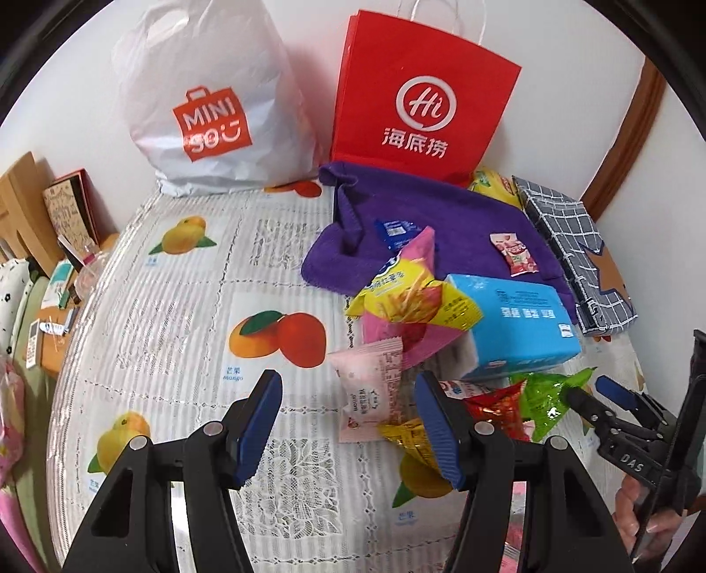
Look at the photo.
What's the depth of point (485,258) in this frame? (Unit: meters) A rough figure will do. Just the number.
0.33
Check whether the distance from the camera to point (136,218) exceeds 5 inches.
yes
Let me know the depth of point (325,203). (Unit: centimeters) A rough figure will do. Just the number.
34
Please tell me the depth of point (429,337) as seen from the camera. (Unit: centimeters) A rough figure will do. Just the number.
20
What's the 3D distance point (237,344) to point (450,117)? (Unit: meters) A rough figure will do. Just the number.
0.38
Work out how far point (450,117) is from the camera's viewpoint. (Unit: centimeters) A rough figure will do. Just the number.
29
